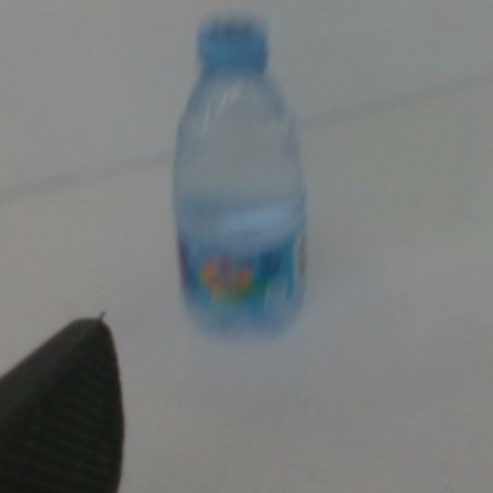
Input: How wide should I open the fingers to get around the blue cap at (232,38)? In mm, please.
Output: Close to 29 mm.
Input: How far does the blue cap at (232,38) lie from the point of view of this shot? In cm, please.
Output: Roughly 36.6 cm.
